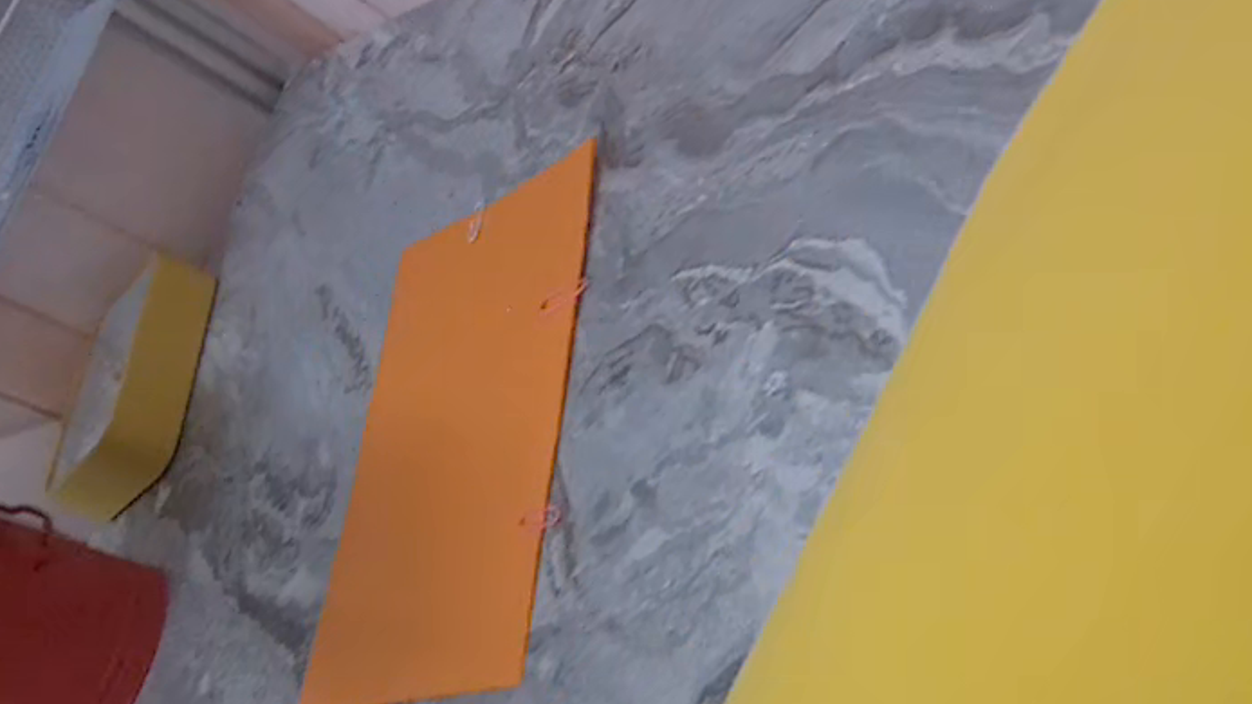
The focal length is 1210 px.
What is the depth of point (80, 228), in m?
0.841
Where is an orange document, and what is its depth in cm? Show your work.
Location: (450, 508)
Endpoints: (408, 700), (525, 184)
Apparent size = √((525 − 408)² + (700 − 184)²) = 529 px
Real size ≈ 21.5 cm
Distance = focal length × real size / apparent size = 1210 × 21.5 / 529 = 49.2 cm
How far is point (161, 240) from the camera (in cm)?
87.5
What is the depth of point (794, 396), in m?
0.370
